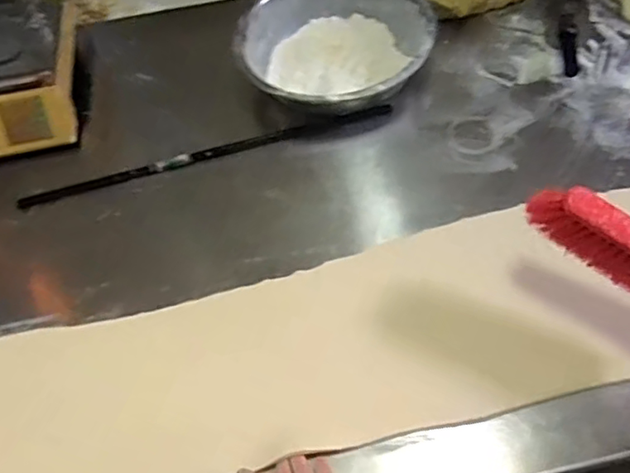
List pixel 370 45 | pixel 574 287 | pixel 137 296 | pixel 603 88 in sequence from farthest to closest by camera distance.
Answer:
pixel 370 45
pixel 603 88
pixel 137 296
pixel 574 287

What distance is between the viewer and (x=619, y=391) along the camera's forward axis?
725 millimetres

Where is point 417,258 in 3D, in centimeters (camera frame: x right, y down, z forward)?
(15.4, 3.2, 84.5)

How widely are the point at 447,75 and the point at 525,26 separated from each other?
0.709 feet

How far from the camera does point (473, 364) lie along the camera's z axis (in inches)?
32.27

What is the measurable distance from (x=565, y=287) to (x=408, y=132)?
38.8 centimetres

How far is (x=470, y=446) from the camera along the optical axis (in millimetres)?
721

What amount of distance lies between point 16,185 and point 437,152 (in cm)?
76.4

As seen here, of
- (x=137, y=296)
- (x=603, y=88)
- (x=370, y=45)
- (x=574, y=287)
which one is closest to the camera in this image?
(x=574, y=287)

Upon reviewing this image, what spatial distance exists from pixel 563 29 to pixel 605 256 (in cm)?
57.4

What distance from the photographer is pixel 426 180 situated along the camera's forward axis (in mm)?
962

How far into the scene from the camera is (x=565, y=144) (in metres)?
0.961

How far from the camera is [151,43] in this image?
4.119ft

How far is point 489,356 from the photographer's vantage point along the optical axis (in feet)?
2.673

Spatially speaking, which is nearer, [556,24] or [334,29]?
[556,24]

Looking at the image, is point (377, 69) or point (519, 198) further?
point (377, 69)

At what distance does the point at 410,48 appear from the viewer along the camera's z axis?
43.30 inches

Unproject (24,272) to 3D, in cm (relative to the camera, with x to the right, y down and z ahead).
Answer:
(-51.0, 6.1, 109.1)

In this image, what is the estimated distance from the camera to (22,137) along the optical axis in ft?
3.581

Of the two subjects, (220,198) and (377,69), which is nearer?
(220,198)

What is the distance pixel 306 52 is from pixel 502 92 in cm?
38.5

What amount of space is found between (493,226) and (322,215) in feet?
0.914

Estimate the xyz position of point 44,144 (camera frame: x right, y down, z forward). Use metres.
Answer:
(-0.480, -0.167, 1.090)
